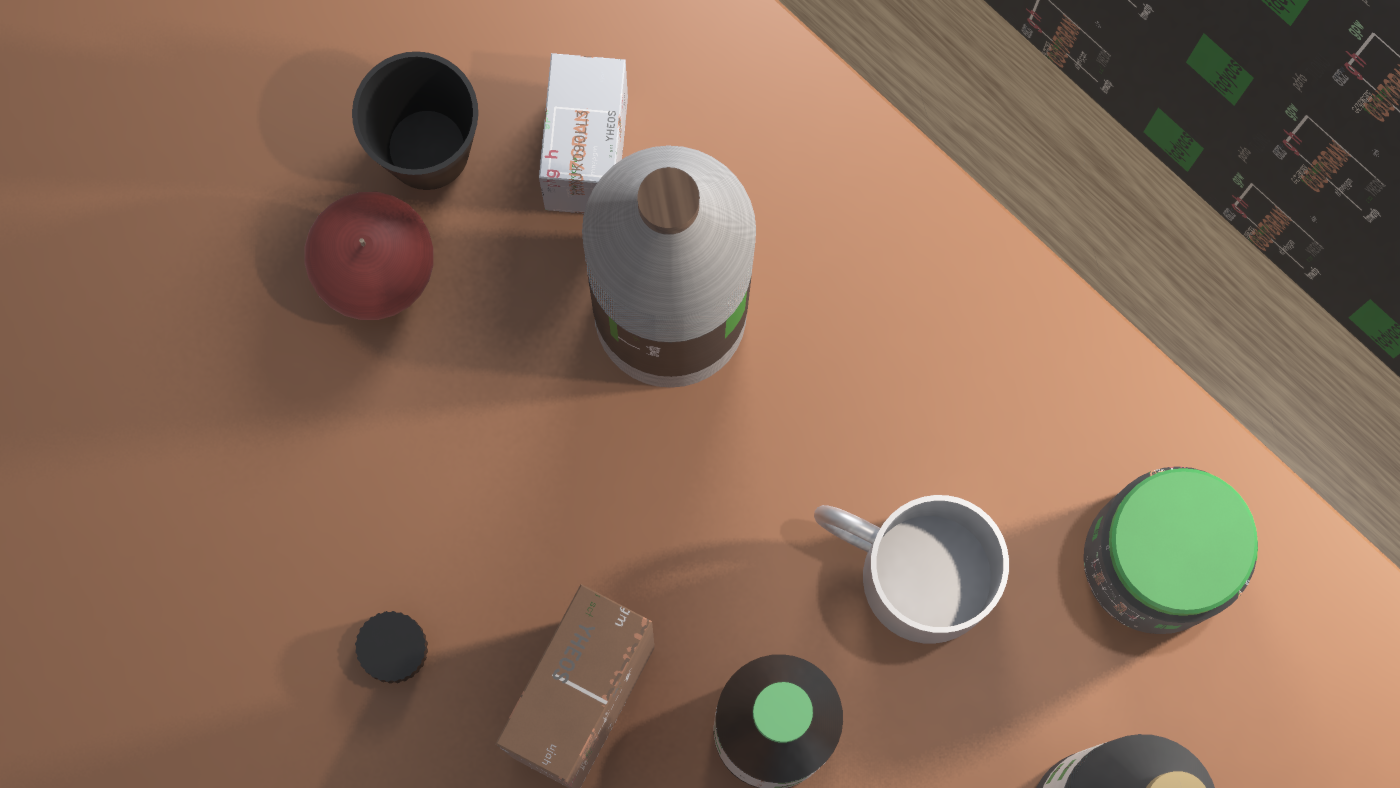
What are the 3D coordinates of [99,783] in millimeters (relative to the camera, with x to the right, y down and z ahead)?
(-338, 219, 1817)

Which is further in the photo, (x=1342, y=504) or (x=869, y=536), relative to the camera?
(x=1342, y=504)

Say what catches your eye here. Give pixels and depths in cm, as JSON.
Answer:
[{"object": "jar", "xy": [1171, 550], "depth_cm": 173.7}, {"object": "bottle", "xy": [669, 264], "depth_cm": 159.0}]

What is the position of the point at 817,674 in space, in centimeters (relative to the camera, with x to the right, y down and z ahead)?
(6.2, 14.7, 168.9)

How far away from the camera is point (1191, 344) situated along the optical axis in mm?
2774

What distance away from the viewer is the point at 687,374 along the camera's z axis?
181.3cm

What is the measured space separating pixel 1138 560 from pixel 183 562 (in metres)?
0.54

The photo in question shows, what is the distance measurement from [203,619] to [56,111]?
1.016 ft

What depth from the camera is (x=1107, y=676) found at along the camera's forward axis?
1.83m

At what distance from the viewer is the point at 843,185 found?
1872 mm

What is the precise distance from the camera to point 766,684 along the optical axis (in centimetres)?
166.5

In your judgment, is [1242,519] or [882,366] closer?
[1242,519]

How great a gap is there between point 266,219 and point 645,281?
0.35 m

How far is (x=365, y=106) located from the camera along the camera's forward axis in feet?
5.92

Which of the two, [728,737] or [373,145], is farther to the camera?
[373,145]

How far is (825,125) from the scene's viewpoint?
1878mm

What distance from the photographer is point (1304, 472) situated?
9.048 ft

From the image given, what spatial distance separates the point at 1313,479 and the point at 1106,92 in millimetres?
375
